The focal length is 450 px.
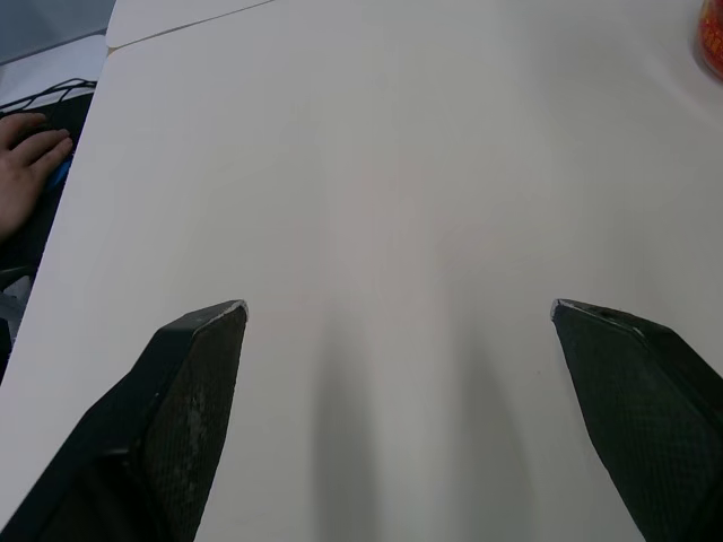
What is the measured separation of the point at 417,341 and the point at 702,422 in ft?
0.332

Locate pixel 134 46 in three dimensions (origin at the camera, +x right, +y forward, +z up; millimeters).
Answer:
(-158, 303, 155)

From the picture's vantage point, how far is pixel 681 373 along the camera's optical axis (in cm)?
6.4

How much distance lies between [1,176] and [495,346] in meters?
0.548

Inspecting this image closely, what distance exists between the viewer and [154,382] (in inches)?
2.43

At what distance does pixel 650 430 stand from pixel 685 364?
1.1 cm

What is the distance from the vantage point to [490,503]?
0.420 ft

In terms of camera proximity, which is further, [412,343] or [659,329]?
[412,343]

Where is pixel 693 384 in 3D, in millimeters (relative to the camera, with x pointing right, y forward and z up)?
(46, 62, -16)

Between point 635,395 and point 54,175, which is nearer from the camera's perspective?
point 635,395

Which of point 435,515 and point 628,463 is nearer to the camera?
point 628,463

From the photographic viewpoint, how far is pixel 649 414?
0.223ft

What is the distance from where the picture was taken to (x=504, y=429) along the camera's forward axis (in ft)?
0.445

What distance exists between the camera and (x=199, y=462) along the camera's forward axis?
0.070m

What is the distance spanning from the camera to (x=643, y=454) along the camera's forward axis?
6.9 centimetres

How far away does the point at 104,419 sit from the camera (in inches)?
2.26

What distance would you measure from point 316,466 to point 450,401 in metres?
0.049

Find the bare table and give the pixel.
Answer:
(374, 136)
